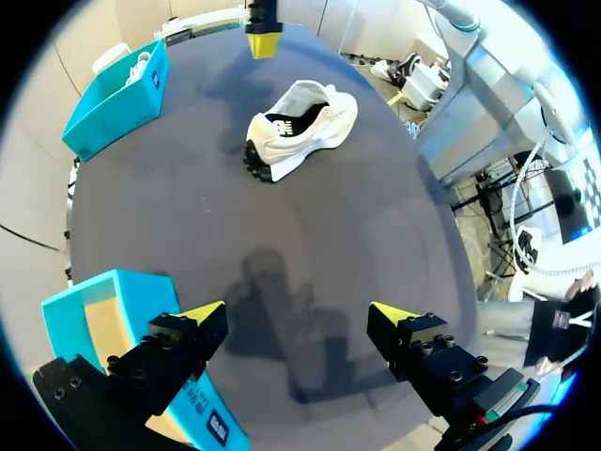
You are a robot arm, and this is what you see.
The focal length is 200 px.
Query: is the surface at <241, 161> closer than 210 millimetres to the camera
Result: No.
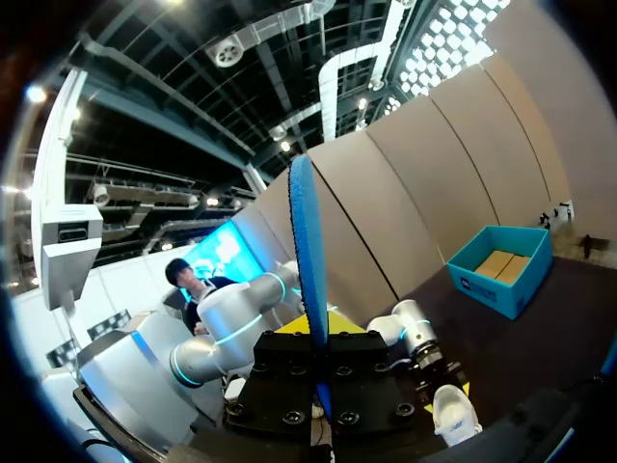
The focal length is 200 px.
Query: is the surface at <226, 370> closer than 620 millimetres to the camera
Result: Yes.
